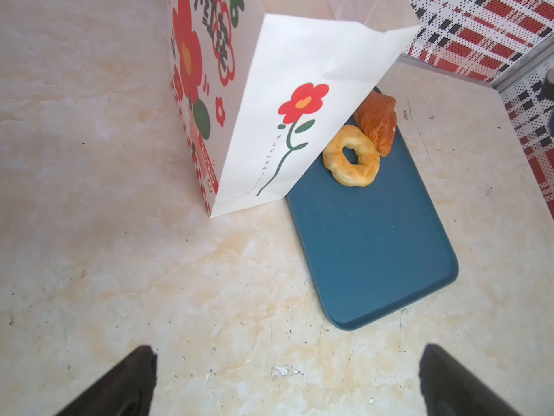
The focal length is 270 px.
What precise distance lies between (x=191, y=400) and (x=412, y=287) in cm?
33.1

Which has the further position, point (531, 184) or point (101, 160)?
point (531, 184)

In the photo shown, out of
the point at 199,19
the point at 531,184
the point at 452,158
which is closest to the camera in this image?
the point at 199,19

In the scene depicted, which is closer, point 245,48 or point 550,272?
point 245,48

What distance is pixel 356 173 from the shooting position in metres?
0.418

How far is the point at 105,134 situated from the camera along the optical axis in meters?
0.355

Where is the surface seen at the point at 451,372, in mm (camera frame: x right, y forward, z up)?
(49, 75, -43)

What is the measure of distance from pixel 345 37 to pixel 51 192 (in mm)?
339

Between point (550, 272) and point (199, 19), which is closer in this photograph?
point (199, 19)

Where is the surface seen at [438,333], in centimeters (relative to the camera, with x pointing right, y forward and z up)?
(24.6, 40.8, -17.8)

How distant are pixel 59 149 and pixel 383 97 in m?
0.483

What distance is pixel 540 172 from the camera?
0.682 meters

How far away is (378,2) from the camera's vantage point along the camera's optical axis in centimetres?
19.0

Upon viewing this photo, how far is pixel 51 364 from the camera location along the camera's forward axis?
0.875 ft

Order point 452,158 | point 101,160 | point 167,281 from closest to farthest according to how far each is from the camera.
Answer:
point 167,281
point 101,160
point 452,158

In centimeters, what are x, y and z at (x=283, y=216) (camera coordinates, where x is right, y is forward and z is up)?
(1.1, 39.3, -1.2)

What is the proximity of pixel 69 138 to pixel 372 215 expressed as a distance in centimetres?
42.4

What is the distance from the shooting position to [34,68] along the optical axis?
0.355 m

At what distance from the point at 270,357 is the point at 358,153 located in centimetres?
31.3

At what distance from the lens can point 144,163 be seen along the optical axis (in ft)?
1.173

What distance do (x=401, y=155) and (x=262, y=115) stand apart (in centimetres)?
40.0

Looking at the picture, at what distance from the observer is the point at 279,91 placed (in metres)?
0.178

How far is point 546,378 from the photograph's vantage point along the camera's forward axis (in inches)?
17.48
